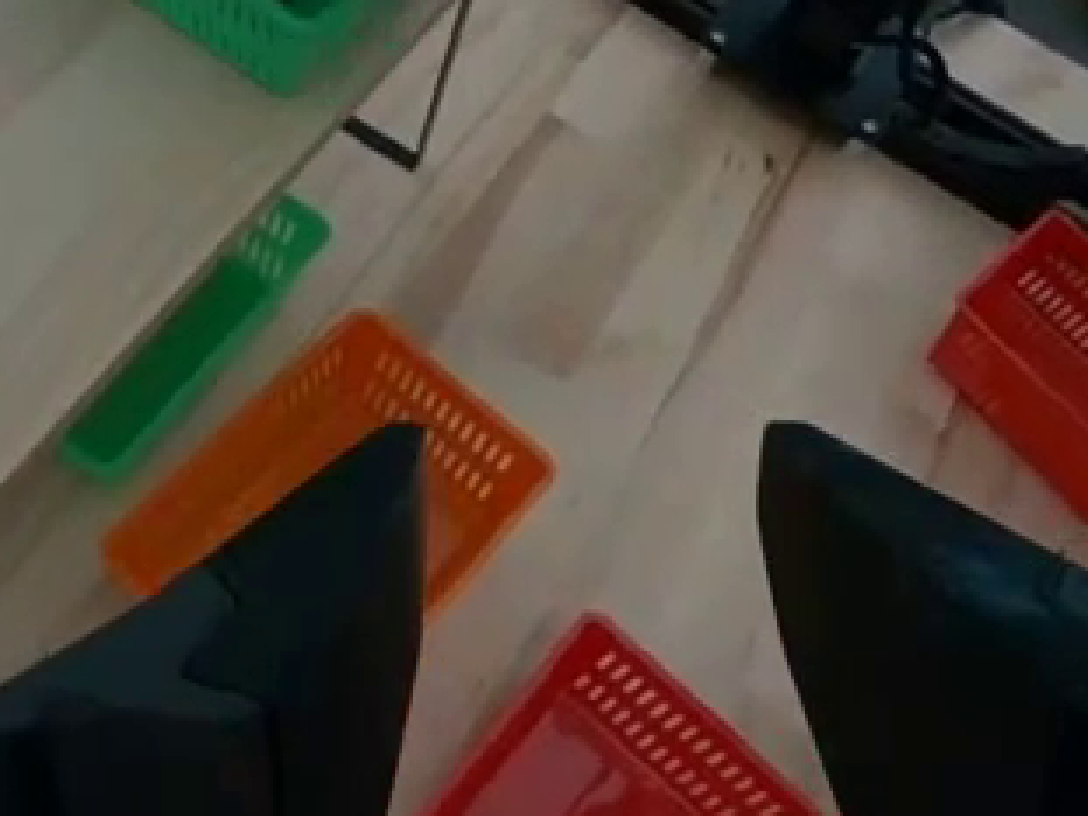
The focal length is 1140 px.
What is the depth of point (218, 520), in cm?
48.5
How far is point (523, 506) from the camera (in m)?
0.47
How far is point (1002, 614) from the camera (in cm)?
6.9
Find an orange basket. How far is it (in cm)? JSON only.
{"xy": [362, 383], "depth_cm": 51.1}
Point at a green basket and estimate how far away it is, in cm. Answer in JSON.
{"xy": [173, 365], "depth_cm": 49.0}
